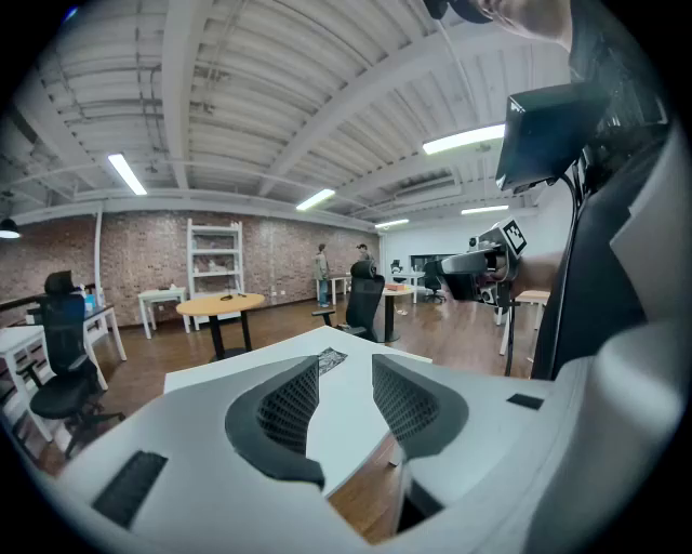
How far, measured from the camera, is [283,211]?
4.199 metres

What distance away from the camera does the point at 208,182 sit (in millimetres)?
2677

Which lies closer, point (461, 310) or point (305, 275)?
point (461, 310)

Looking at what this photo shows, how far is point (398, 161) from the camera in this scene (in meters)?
2.687

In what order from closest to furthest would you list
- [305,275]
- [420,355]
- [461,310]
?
1. [420,355]
2. [461,310]
3. [305,275]

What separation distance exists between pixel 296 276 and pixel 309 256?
2.432 ft

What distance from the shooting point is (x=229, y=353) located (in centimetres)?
176.1

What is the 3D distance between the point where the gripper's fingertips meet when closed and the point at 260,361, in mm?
645

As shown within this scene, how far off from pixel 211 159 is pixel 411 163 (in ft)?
11.667

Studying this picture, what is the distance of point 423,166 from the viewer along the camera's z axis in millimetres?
2386

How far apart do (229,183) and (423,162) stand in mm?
3978

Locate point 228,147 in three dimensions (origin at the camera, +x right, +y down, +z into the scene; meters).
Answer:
(-1.814, -1.985, 1.875)

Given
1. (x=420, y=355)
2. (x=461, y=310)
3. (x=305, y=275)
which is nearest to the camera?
(x=420, y=355)

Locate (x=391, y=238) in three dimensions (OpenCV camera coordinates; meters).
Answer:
(1.965, -1.423, 6.458)

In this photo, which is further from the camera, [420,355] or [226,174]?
[226,174]

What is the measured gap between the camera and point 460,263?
209 mm

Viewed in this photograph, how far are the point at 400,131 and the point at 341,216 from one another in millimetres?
3379

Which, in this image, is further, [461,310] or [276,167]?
[461,310]

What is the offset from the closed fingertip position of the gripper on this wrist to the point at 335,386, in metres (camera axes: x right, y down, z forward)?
(-0.033, 0.301, 0.339)

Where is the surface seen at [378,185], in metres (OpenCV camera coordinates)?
(0.744, -1.860, 3.182)

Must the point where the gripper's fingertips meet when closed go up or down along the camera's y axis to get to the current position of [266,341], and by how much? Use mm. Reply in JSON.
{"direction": "down", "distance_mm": 977}

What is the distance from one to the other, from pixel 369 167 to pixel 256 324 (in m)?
3.852

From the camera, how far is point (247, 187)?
330.4 cm

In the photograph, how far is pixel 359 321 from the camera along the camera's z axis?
1.479 meters

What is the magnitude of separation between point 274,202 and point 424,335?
4152 mm

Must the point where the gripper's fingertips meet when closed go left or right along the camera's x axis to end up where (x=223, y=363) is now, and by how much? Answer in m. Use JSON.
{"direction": "left", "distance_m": 0.495}

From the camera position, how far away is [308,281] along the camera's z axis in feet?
15.832
